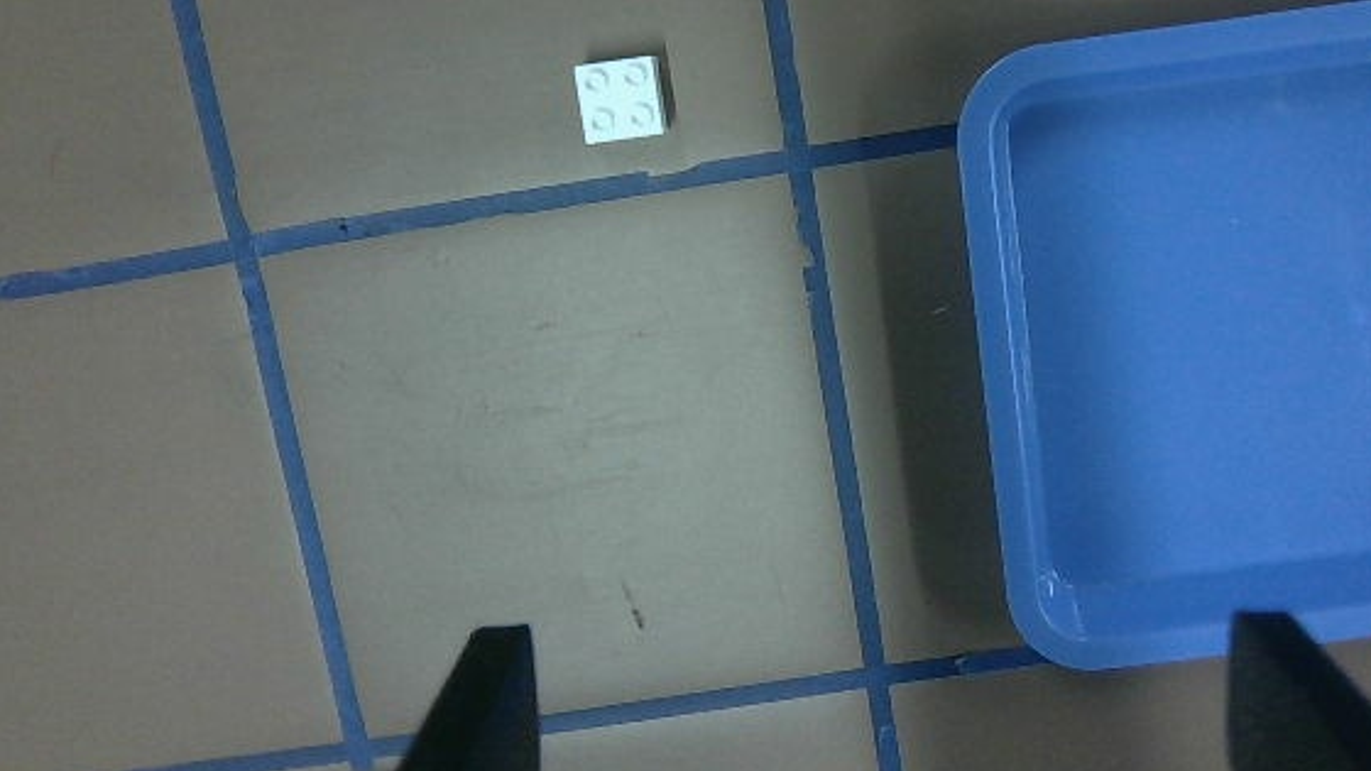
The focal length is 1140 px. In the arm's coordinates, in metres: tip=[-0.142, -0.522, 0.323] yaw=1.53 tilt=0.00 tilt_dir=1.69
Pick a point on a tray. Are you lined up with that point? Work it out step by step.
Tray: pixel (1264, 238)
Going straight down, the gripper lands at: (816, 284)
Gap right in the image ~ 0.192 m
Gap up in the image ~ 0.016 m
Image right, in the arm's axes = (cos(yaw), sin(yaw)) = (cos(1.53), sin(1.53)) = (0.041, 0.999)
Image up, in the arm's axes = (-sin(yaw), cos(yaw)) = (-0.999, 0.041)
Move = gap right * image right + gap up * image up = 0.192 * (0.041, 0.999) + 0.016 * (-0.999, 0.041) = (-0.008, 0.192) m
Target = tip + move = (-0.142, -0.522) + (-0.008, 0.192) = (-0.150, -0.330) m
Length of the move = sqrt((-0.008)**2 + 0.192**2) = 0.192 m
Lined up (within 0.02 m)? 0.192 >= 0.02, so no
